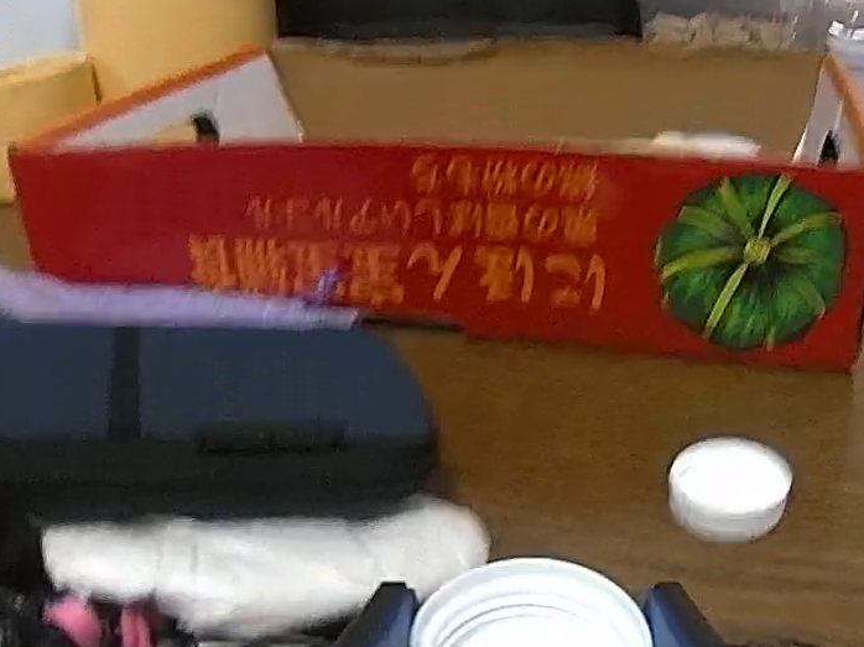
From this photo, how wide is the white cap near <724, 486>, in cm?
3.0cm
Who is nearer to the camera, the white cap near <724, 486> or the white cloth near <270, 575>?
The white cloth
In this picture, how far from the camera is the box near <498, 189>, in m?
0.282m
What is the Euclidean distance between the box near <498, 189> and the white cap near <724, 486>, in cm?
12.0cm
